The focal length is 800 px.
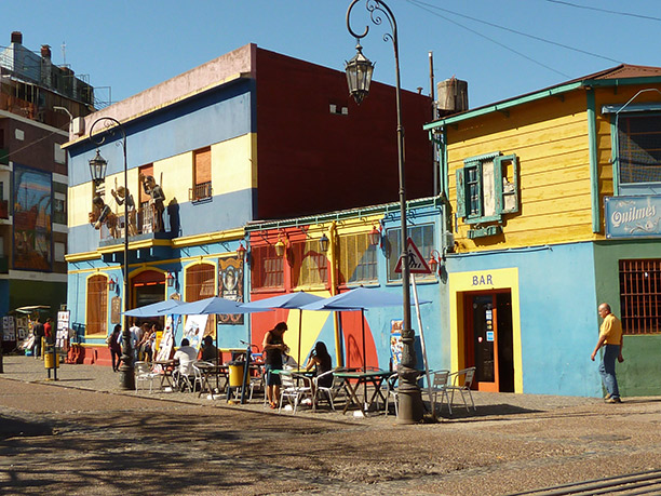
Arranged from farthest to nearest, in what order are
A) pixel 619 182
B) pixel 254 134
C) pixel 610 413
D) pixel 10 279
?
pixel 10 279 → pixel 254 134 → pixel 619 182 → pixel 610 413

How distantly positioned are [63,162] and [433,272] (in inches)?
1403

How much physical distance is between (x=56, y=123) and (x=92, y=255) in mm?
21209

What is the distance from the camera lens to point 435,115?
2911 centimetres

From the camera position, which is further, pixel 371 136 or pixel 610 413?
pixel 371 136

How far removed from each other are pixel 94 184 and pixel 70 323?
560 cm

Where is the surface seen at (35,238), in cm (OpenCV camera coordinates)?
(-1700, -56, 4609)

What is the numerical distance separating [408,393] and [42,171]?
39411 millimetres

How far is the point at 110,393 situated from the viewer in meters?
18.7

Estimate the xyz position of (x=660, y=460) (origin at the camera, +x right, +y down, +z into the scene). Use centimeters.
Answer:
(358, 231, 870)

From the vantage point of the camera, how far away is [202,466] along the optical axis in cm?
898

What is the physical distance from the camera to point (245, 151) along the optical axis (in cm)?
2384

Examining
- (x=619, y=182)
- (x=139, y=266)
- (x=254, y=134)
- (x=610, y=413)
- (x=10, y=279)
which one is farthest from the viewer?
(x=10, y=279)

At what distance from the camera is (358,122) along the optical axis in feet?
87.4

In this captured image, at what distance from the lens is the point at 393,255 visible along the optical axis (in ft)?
64.6

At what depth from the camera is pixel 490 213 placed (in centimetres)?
1778

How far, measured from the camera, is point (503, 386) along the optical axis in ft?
57.8

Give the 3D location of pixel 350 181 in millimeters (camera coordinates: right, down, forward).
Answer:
(652, -2185, 26141)

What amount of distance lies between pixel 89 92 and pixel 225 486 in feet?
166

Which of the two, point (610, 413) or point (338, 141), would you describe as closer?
point (610, 413)

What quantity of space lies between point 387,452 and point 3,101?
42.1 m

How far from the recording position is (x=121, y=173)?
96.4 feet

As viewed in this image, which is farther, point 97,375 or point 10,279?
point 10,279
